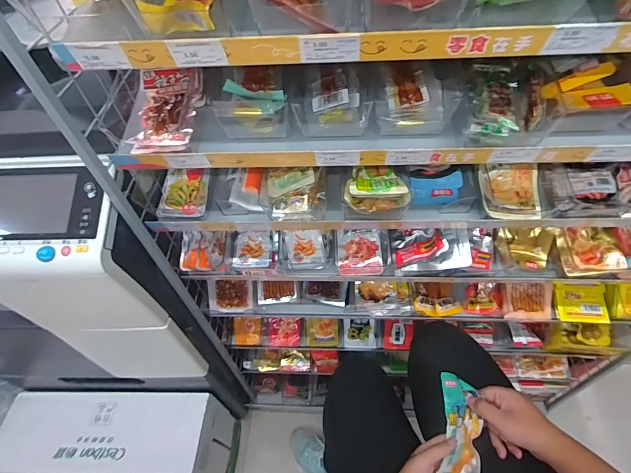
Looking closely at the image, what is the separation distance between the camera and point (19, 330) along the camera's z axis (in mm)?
899

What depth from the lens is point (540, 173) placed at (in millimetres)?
529

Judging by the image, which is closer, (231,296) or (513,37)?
(513,37)

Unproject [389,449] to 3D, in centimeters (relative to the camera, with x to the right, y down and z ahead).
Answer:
(15.6, 44.9, 75.7)

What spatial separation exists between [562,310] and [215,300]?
0.716 m

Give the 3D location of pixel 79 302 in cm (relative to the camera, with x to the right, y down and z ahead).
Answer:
(-49.1, 13.7, 74.8)

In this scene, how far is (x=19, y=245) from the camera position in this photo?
1.560 ft

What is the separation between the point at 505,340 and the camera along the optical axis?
0.849 metres

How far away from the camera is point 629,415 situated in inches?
48.03

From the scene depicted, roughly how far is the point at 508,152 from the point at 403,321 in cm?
55.7

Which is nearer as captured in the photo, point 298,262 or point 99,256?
point 99,256

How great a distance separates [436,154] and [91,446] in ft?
3.376

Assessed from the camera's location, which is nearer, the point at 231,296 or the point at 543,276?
the point at 543,276

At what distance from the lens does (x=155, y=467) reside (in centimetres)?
86.1

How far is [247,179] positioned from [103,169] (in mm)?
186

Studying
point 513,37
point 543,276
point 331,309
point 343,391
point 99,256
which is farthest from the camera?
point 343,391

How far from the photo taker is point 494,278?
0.612 meters

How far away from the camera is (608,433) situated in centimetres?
122.0

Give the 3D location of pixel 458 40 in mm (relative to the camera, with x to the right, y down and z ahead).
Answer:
(128, -175, 321)

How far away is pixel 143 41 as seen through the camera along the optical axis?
335mm

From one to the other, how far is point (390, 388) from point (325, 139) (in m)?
0.576

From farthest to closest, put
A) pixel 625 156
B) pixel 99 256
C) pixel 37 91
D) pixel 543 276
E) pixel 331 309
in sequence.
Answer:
pixel 331 309 > pixel 543 276 > pixel 99 256 > pixel 625 156 > pixel 37 91

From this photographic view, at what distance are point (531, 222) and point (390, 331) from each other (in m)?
0.465
